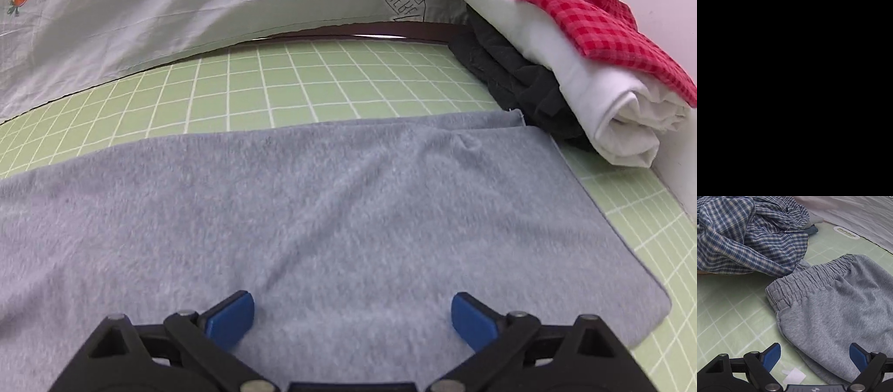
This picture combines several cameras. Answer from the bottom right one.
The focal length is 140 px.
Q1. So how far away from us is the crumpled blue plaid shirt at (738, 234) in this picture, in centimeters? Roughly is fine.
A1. Roughly 20 centimeters from the viewpoint.

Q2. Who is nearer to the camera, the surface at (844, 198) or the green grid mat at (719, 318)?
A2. The green grid mat at (719, 318).

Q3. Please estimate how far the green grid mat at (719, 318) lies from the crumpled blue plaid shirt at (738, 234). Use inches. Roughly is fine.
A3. Roughly 6 inches in a straight line.

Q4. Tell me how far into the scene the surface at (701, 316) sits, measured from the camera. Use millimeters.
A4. Estimated at 246 millimeters.

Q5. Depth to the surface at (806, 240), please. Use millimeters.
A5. 298 millimeters from the camera.

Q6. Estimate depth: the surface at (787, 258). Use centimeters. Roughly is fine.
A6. 26 centimeters or so.

